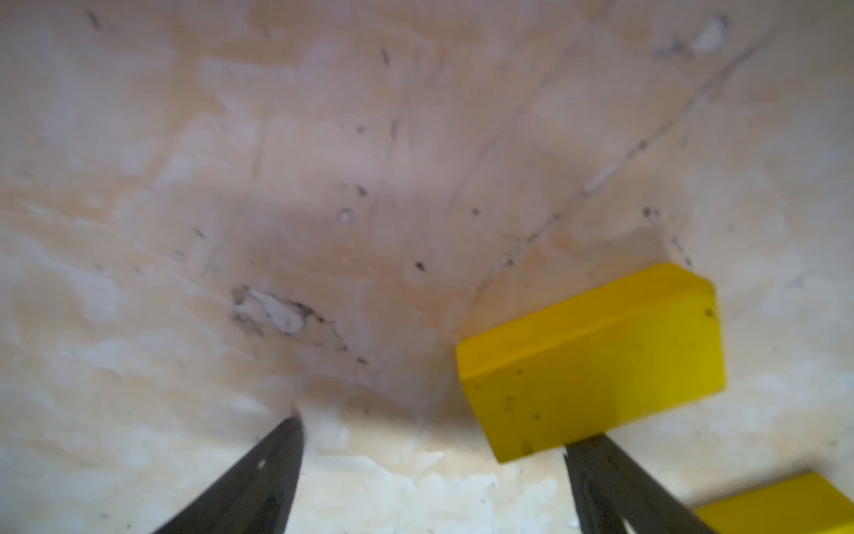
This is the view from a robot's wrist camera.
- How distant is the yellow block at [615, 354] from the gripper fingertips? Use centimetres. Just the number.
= 5.8
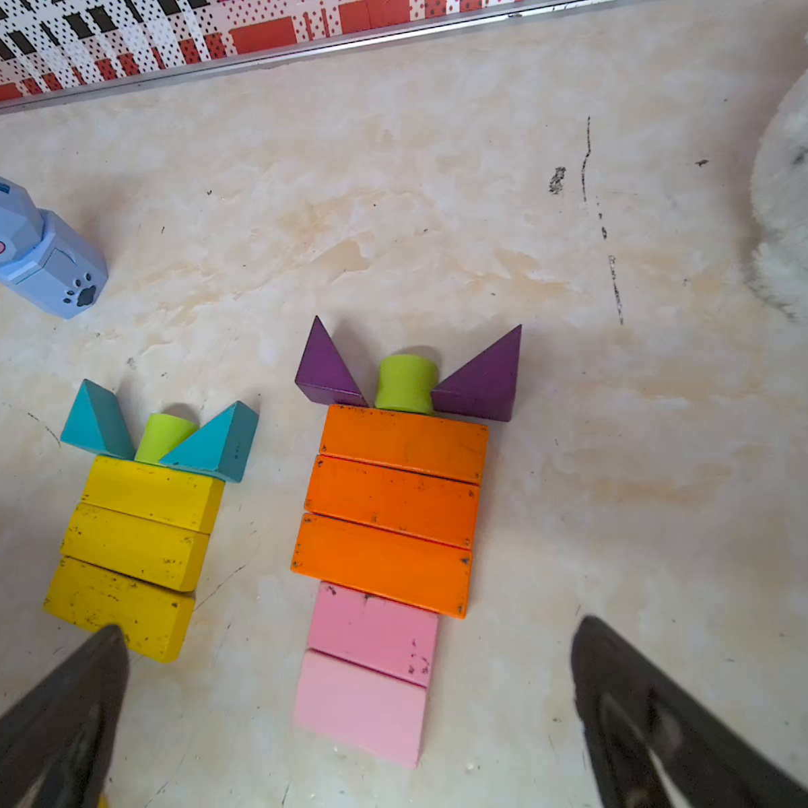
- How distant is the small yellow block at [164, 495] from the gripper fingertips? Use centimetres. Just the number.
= 20.6
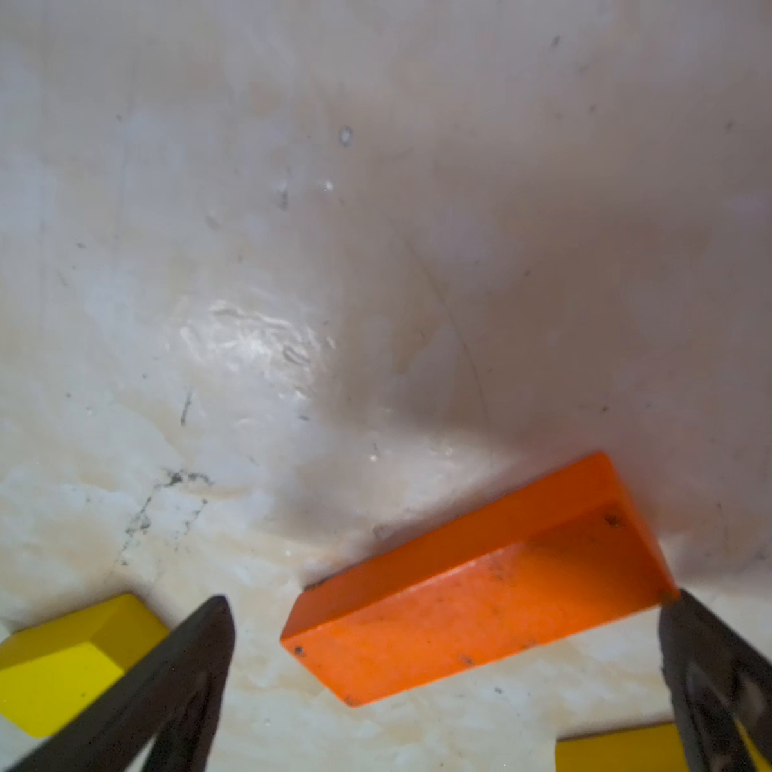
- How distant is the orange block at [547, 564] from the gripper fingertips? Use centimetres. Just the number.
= 2.8
